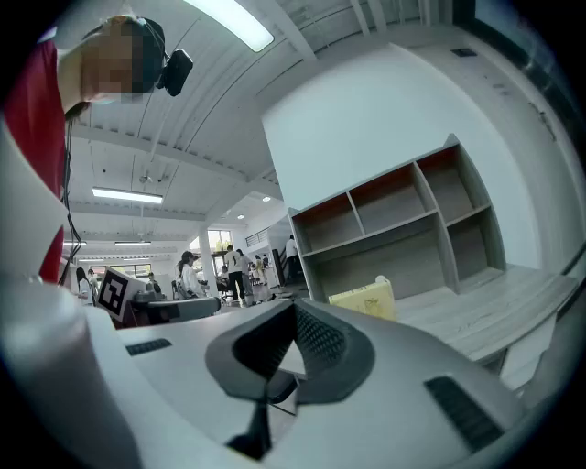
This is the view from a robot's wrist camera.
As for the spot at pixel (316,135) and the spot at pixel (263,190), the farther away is the spot at pixel (263,190).
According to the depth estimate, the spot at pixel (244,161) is 7.3 feet from the camera.
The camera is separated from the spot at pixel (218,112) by 4.0 feet.
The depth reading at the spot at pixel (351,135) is 2.2 feet.
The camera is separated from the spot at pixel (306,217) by 2.5 feet.
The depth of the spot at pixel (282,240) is 16.6 feet.
